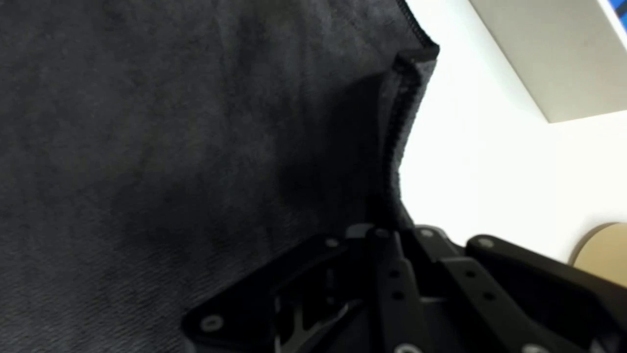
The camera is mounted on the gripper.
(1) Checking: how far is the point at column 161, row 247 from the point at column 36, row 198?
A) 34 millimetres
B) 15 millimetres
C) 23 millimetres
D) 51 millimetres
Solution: D
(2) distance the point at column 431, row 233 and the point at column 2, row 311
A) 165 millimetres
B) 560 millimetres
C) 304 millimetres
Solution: A
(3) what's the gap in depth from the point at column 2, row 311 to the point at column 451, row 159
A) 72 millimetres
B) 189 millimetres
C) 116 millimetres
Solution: A
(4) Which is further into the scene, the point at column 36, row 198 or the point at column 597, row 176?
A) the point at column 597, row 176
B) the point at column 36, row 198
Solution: A
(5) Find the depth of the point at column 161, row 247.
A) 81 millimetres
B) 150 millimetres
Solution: B
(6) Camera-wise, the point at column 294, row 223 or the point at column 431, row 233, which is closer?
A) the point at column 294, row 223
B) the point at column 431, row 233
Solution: B
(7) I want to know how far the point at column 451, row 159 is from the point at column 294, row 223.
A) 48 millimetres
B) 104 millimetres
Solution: B
